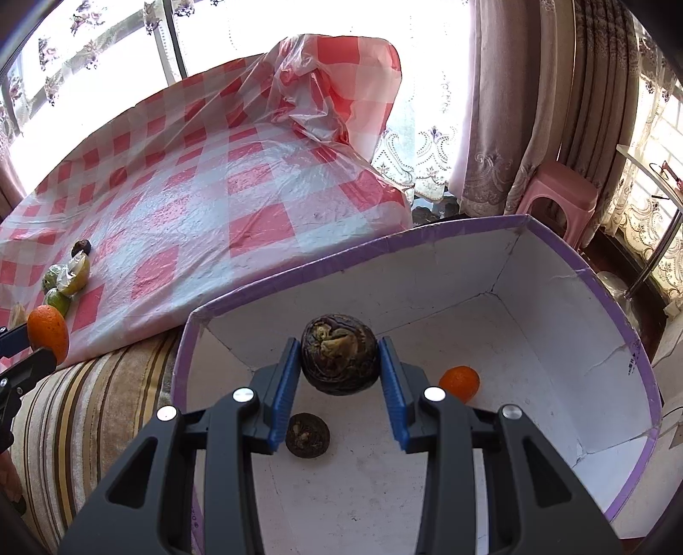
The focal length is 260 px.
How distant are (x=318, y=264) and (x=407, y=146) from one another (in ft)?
3.166

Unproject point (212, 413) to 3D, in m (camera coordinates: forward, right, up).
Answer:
(0.067, -0.039, -0.041)

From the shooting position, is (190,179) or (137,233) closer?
(137,233)

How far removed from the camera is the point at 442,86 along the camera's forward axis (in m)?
0.714

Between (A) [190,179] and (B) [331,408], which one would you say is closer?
(B) [331,408]

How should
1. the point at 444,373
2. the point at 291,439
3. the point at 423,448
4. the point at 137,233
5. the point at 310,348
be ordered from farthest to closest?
1. the point at 137,233
2. the point at 444,373
3. the point at 291,439
4. the point at 310,348
5. the point at 423,448

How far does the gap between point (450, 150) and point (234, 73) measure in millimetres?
867

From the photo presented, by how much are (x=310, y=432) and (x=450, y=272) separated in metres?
0.189

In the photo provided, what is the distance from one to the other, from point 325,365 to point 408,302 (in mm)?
155

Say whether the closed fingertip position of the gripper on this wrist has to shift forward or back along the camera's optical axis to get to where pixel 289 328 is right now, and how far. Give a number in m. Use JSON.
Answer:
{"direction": "forward", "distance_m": 0.086}

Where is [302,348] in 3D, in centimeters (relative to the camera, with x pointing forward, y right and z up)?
(11.9, -1.7, -3.1)

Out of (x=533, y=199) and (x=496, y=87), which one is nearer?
(x=496, y=87)

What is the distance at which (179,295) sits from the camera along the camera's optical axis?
18.6 cm

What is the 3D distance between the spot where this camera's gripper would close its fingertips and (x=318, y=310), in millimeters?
85

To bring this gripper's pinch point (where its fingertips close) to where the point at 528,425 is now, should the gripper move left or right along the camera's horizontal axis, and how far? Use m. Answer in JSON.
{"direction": "right", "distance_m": 0.057}

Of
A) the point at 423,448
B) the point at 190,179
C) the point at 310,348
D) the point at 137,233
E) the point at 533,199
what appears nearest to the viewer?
the point at 423,448

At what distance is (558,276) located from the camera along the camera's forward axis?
18.1cm

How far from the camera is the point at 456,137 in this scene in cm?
88.6

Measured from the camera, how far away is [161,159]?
46.3 centimetres

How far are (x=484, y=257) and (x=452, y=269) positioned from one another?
37 mm

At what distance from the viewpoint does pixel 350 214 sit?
0.218 m

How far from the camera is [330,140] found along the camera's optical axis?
295 mm

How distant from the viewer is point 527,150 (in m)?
0.678

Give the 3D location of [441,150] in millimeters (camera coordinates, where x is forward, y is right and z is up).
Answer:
(944, 421, 542)

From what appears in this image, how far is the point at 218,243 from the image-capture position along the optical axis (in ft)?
0.712

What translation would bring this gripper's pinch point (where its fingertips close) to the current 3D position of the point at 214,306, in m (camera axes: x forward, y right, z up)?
(0.036, -0.087, 0.019)

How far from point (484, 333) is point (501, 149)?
865 millimetres
